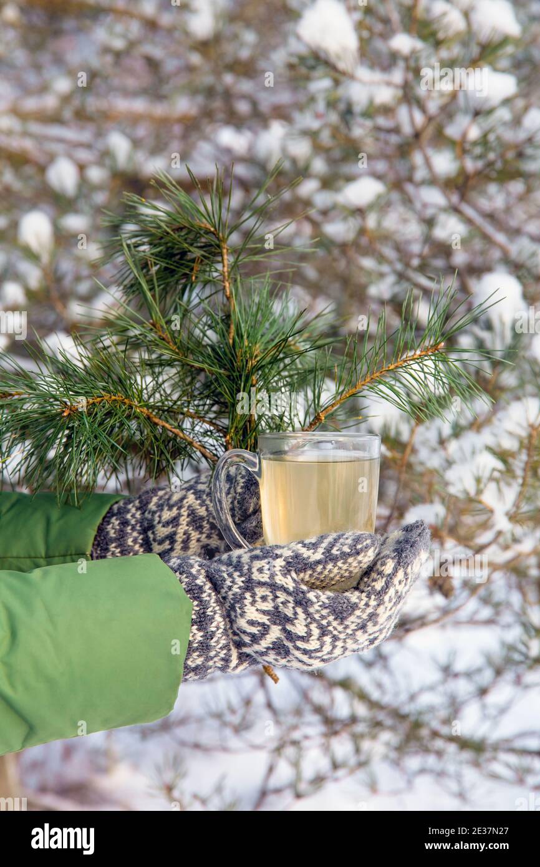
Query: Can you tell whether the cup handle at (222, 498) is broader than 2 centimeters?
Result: Yep.
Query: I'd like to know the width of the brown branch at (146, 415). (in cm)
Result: Close to 0.6 centimeters.
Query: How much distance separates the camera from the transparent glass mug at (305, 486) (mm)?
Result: Roughly 689 millimeters.
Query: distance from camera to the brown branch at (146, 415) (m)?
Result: 0.751 meters.
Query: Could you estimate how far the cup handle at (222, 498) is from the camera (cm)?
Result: The camera is 74.1 centimeters from the cup handle at (222, 498).
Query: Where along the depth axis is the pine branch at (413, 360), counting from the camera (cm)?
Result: Roughly 71.5 centimeters.
